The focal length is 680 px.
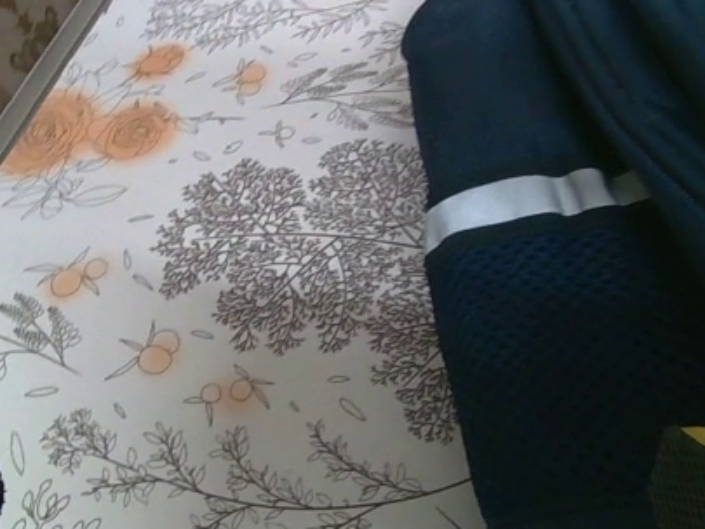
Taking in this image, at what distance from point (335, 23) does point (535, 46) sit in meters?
0.11

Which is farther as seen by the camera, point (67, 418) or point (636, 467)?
point (67, 418)

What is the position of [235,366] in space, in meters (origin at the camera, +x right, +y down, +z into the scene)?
(-0.035, 0.030, 0.202)

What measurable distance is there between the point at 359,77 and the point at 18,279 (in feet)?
0.47

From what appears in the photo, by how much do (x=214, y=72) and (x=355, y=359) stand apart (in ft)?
0.46

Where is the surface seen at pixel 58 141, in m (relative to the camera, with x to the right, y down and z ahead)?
(-0.119, -0.049, 0.264)

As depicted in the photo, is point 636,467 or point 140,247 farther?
point 140,247

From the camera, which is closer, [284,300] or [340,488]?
[340,488]

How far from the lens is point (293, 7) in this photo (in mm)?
283

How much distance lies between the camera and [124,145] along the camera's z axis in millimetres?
257

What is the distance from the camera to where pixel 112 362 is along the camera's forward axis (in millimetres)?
209

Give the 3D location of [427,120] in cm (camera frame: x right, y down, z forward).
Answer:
(2.2, -4.3, 20.3)

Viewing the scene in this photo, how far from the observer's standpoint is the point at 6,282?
0.760 feet

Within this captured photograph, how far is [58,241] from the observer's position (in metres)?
0.24

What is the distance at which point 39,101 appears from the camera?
0.955 feet

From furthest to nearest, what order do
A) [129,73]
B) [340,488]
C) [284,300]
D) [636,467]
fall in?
[129,73], [284,300], [340,488], [636,467]

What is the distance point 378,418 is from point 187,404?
0.06 m

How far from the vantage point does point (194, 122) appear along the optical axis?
25.7 centimetres

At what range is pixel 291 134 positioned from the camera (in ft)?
0.80

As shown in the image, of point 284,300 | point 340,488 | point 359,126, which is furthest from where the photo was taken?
point 359,126

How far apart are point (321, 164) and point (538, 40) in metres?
0.08

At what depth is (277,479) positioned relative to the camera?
0.18 meters
